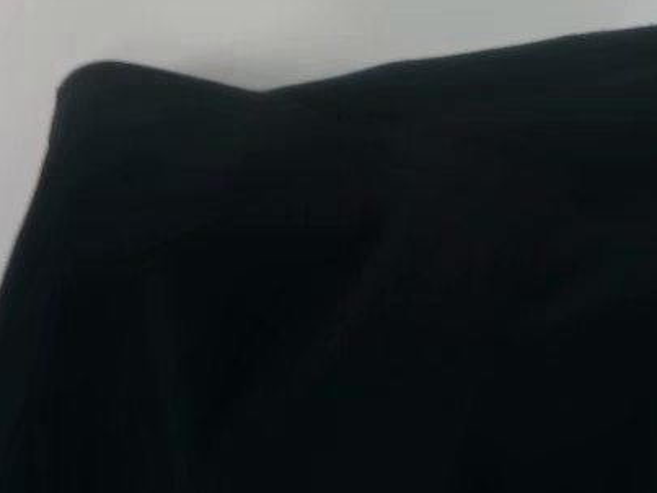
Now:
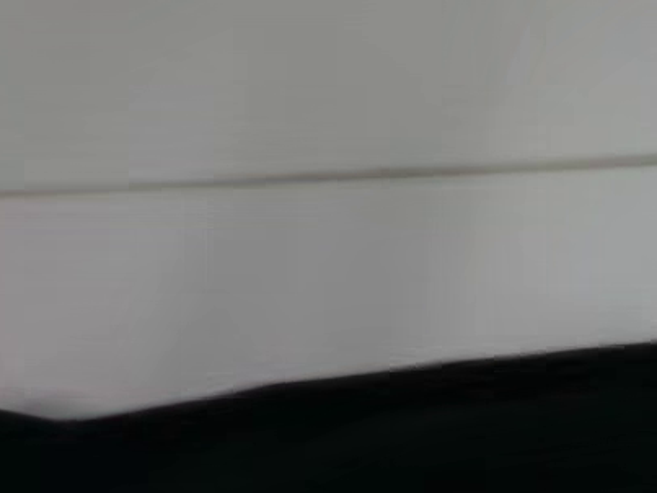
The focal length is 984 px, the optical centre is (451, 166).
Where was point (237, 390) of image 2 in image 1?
[405, 57]
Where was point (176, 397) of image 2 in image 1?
[345, 65]
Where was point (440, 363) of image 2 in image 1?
[617, 24]
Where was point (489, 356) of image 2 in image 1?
out of view
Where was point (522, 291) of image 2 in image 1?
out of view
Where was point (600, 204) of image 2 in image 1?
out of view
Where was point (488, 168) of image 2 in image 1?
out of view
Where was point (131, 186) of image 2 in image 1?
out of view
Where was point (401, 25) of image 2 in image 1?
out of view
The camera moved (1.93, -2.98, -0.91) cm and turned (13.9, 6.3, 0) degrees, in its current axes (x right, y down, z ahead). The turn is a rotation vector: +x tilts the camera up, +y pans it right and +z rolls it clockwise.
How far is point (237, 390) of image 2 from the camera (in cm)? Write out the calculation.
In image 1: (405, 57)
Lens distortion: small
Corrected for the turn = (405, 57) rotated by (-13.9, -6.3, 0) degrees = (295, 297)
Disparity in y = 297 - 390 = -93 px
Pixels from centre = 297 - 166 = 131 px
Depth = (focal length * move down - pixels from centre * move ahead) / disparity = (984 * (-2.98) - 131 * (-0.91)) / (-93) = (-2932.32 - (-119.21)) / (-93) = -2813.11 / (-93) = 30.2 cm
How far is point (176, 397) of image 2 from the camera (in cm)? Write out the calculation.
In image 1: (345, 65)
Lens distortion: small
Corrected for the turn = (345, 65) rotated by (-13.9, -6.3, 0) degrees = (232, 306)
Disparity in y = 306 - 397 = -91 px
Pixels from centre = 306 - 166 = 140 px
Depth = (focal length * move down - pixels from centre * move ahead) / disparity = (984 * (-2.98) - 140 * (-0.91)) / (-91) = (-2932.32 - (-127.4)) / (-91) = -2804.92 / (-91) = 30.8 cm
